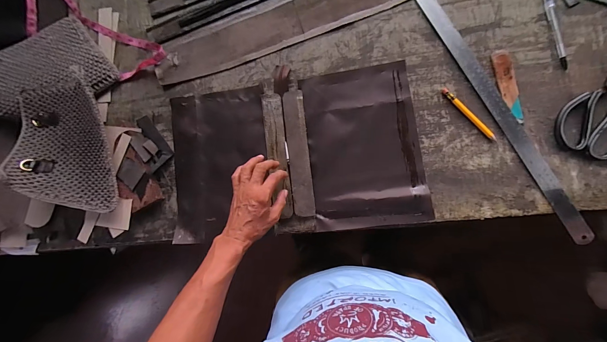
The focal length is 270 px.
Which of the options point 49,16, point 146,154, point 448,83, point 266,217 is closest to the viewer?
point 266,217

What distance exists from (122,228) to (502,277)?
1.33 metres

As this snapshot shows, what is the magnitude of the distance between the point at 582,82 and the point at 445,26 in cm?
24.4

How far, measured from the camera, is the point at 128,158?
1.852 ft

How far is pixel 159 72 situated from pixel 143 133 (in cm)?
13.1

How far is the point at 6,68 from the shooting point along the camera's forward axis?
0.61 m

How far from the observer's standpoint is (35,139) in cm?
58.9

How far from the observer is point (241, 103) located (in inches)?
21.77

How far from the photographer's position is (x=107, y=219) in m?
0.56

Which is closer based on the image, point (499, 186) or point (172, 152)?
point (499, 186)

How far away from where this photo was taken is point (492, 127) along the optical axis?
1.546 ft

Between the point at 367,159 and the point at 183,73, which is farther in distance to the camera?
the point at 183,73

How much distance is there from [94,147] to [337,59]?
0.53 metres

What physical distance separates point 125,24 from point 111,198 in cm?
38.7

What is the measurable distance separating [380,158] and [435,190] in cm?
11.2

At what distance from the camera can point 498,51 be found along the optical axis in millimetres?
481

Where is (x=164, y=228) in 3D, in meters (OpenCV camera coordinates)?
(-0.286, 0.119, 0.570)

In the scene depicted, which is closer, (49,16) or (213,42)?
(213,42)

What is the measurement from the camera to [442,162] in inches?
19.02

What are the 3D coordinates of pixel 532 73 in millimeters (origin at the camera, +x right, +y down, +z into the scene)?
(400, -169, 471)

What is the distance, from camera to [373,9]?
1.699 feet

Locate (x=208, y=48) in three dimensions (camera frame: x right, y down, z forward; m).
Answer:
(-0.197, -0.256, 0.574)

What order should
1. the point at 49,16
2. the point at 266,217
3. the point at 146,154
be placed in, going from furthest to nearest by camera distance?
the point at 49,16
the point at 146,154
the point at 266,217
